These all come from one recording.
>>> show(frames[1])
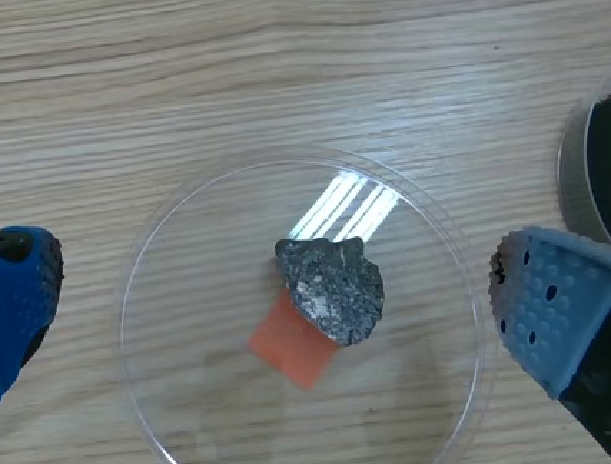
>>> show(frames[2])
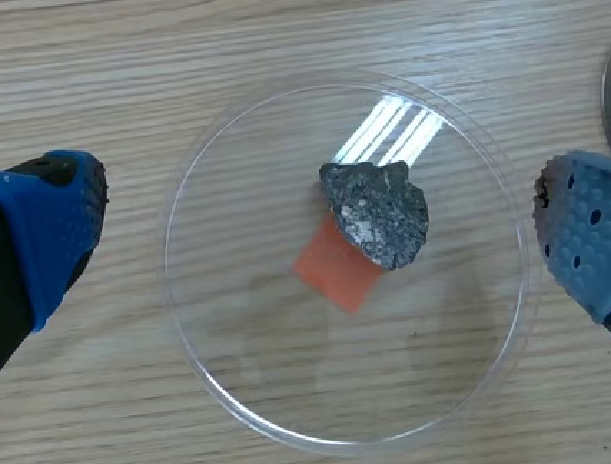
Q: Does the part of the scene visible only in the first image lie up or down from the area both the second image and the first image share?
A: Up.
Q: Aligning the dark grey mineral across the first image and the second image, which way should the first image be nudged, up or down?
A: Up.
